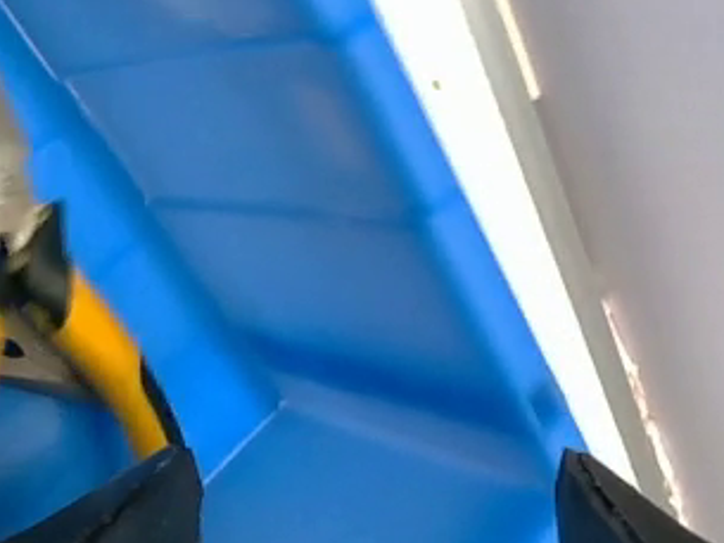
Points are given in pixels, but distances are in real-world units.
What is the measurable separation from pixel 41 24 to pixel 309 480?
129mm

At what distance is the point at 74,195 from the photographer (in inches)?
9.31

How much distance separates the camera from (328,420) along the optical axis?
26.0cm

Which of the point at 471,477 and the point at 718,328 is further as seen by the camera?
the point at 718,328

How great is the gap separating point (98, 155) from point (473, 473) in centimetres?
12.1

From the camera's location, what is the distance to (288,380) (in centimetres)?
26.9

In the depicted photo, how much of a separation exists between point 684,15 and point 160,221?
0.181 meters

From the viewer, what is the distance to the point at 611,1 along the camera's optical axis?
321 mm

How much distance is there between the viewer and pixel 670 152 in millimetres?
341

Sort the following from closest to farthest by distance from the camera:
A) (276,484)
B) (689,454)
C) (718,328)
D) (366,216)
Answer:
(366,216), (276,484), (718,328), (689,454)

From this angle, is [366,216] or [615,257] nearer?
[366,216]

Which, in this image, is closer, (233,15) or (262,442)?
(233,15)

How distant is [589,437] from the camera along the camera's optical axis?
39.1cm

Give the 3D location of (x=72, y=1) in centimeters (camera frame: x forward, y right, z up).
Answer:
(20.6, -6.1, 5.6)

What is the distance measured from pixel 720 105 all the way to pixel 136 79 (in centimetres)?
20.0

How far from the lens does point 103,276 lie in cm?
24.3

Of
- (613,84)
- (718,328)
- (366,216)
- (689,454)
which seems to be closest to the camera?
(366,216)

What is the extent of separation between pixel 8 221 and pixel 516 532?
12.8 centimetres

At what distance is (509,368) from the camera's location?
0.192 metres

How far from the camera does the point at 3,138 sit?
199mm

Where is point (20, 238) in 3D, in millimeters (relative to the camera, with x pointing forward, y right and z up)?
(200, -71, 6)

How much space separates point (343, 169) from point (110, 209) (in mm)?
82

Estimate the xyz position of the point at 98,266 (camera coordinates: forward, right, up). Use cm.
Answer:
(24.2, -6.7, 0.1)
